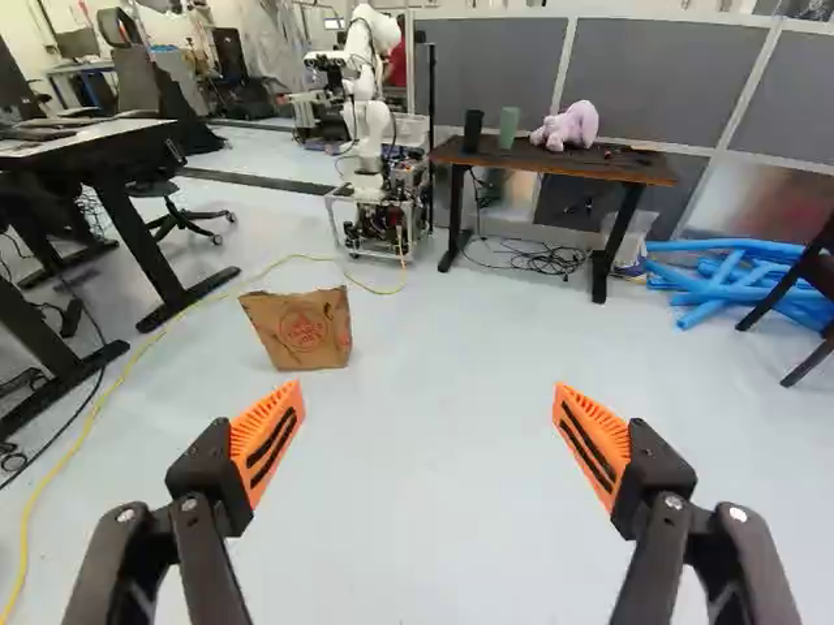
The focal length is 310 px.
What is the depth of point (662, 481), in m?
0.11
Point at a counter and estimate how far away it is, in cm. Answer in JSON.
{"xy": [528, 158], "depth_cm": 143.2}
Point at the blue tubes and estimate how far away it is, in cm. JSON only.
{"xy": [736, 276], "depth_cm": 155.3}
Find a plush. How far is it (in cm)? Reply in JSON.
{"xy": [567, 125], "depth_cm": 148.8}
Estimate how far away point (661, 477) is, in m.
0.11
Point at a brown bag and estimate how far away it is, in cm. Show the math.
Pixel: (302, 330)
Edges: (257, 333), (349, 326)
Size in the image = √((349 - 257)² + (333 - 326)²) = 92 px
Physical size ≈ 34.7 cm
Distance from the camera = focal length × physical size / size in the image = 310 × 34.7 / 92 = 116.9 cm
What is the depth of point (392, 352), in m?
1.37
